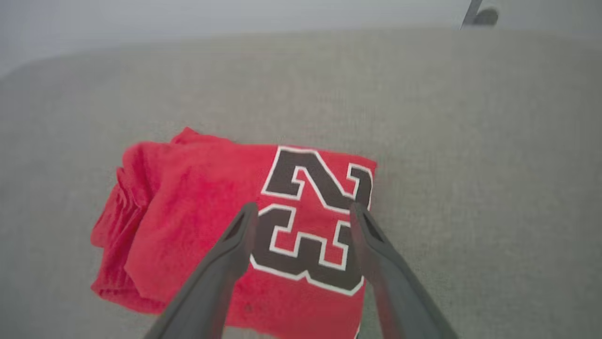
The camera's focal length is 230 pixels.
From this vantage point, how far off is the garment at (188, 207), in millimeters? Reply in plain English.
The distance between the lens and the garment at (188, 207) is 172 mm.
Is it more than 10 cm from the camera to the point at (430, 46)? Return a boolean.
True
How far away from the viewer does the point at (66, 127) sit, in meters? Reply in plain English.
The point at (66, 127) lies at roughly 0.31 m from the camera.
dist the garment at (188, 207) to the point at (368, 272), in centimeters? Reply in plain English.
The Euclidean distance from the garment at (188, 207) to the point at (368, 272) measures 14 cm.
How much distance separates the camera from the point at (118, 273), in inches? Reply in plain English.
The point at (118, 273) lies at roughly 7 in from the camera.
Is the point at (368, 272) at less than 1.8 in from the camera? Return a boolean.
False
